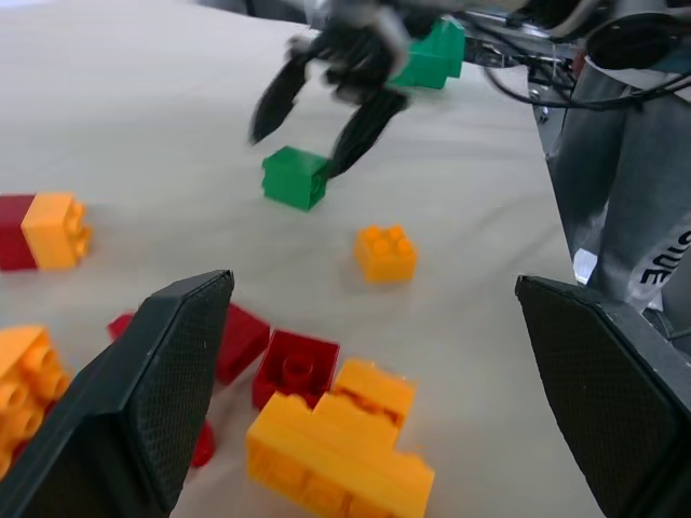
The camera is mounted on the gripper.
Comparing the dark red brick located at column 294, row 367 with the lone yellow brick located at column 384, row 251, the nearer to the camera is the dark red brick.
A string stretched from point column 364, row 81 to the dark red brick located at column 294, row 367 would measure 185 millimeters.
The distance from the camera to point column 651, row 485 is 61 millimeters.
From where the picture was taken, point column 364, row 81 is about 271 millimeters away.
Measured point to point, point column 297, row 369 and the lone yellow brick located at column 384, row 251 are 99 millimeters apart.
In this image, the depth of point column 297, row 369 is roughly 189 millimeters.
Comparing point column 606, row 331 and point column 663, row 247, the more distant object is point column 663, row 247.
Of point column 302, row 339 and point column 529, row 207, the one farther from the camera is point column 529, row 207.
